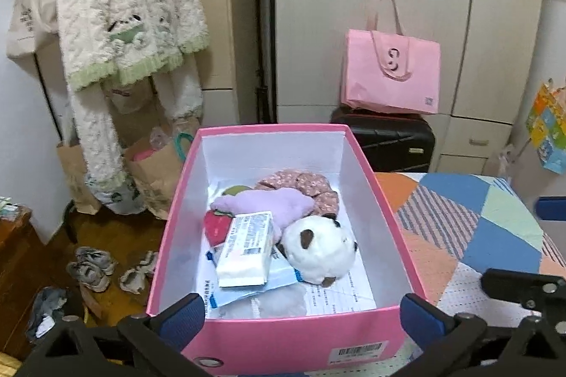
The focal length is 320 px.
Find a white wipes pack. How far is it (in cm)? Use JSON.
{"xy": [247, 254], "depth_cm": 26.4}
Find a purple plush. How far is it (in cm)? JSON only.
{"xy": [270, 207], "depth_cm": 34.3}
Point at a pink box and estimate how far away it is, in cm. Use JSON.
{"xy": [279, 343], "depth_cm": 22.1}
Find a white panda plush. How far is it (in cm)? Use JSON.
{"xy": [321, 254], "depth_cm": 30.8}
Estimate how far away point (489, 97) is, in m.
1.036
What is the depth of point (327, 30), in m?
0.905
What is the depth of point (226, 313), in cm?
29.3
